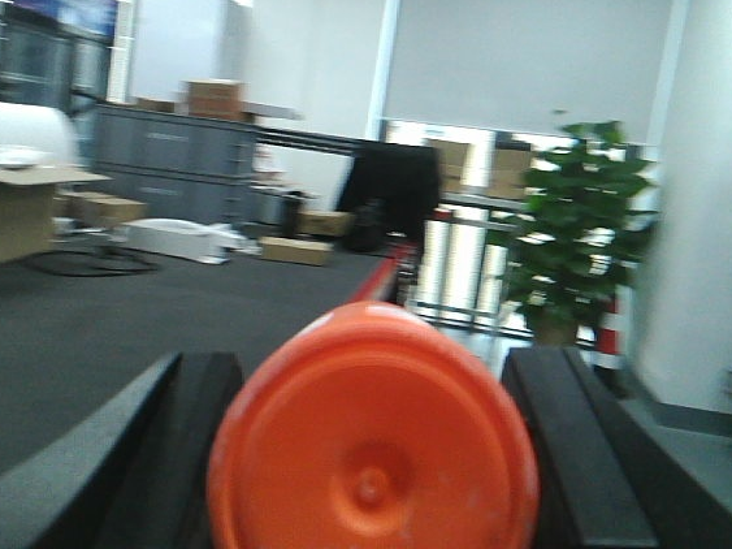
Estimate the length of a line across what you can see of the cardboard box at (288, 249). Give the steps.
Actual size ≈ 15.8 cm
Edge pixels: (262, 247), (328, 254)
Apparent size = √((328 - 262)² + (254 - 247)²) = 66 px
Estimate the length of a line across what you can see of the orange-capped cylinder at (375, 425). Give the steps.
Actual size ≈ 4.3 cm
Edge pixels: (221, 425), (523, 425)
Apparent size = 523 - 221 = 302 px
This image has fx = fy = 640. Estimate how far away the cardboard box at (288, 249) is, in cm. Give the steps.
Distance from the camera = focal length × actual size / apparent size = 640 × 15.8 / 66 = 153.2 cm
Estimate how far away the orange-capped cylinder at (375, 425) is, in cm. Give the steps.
Distance from the camera = focal length × actual size / apparent size = 640 × 4.3 / 302 = 9.1 cm
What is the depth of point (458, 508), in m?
0.087
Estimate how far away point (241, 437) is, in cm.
9.0
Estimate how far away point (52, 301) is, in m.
1.133
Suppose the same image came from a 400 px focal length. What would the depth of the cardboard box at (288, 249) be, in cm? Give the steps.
Distance from the camera = focal length × actual size / apparent size = 400 × 15.8 / 66 = 95.8 cm
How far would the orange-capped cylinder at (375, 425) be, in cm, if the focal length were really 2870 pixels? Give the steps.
Distance from the camera = focal length × actual size / apparent size = 2870 × 4.3 / 302 = 40.9 cm
